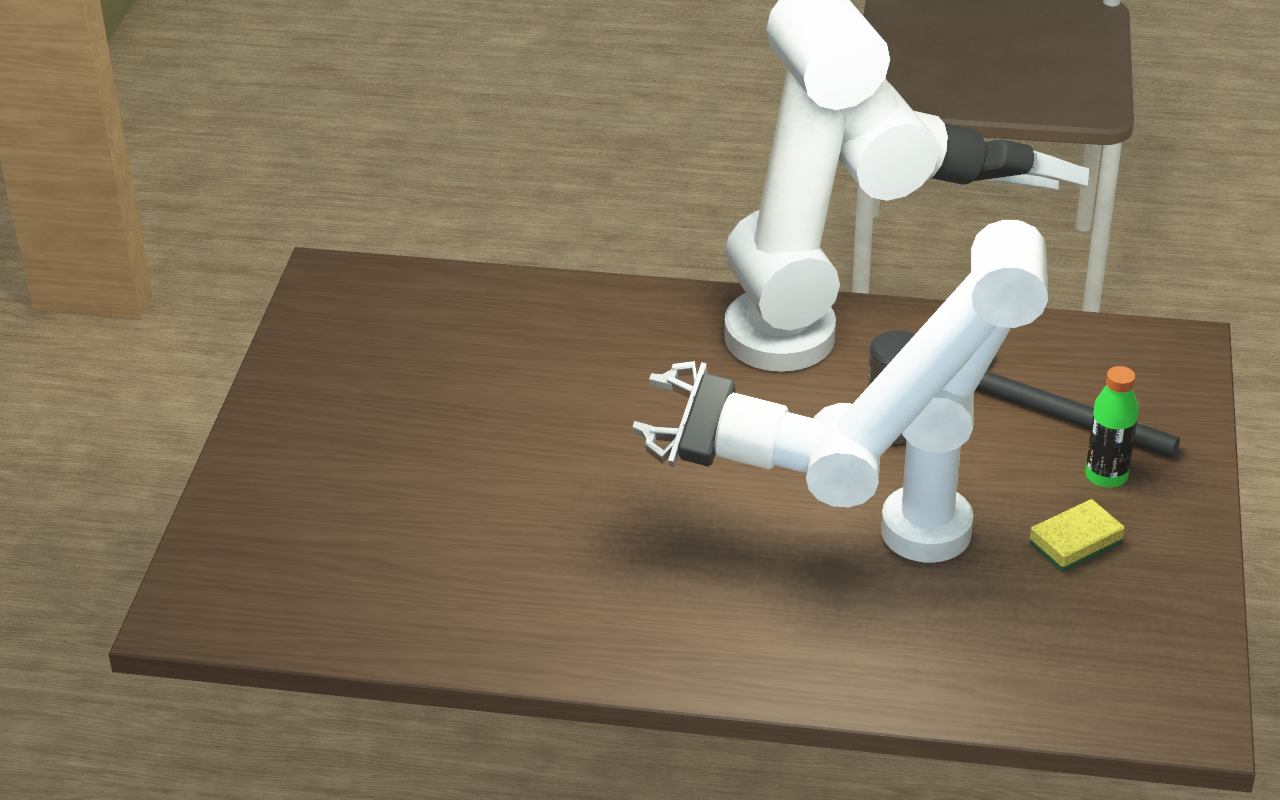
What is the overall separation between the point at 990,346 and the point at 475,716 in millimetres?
1244

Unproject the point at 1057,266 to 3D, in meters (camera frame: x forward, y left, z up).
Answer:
(4.215, -0.735, 0.235)

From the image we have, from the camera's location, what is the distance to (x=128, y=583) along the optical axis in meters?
3.620

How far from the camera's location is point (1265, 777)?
3290 millimetres

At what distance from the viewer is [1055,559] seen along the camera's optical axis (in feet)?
8.467

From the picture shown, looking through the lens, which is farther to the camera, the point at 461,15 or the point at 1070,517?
the point at 461,15

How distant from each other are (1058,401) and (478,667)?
0.761m

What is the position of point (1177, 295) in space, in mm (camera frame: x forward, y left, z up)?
(4144, -930, 181)

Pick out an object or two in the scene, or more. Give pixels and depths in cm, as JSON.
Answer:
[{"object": "bottle", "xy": [1113, 430], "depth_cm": 263.4}]

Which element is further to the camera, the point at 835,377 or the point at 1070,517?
the point at 835,377

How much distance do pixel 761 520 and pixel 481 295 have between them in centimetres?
53.7

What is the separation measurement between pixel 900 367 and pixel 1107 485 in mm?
379

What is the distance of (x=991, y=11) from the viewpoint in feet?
13.112

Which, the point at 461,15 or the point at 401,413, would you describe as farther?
the point at 461,15

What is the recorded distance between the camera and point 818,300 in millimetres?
2811

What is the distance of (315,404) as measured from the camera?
110.98 inches

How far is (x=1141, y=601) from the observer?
2.544 meters

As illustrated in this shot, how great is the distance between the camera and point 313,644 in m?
2.511
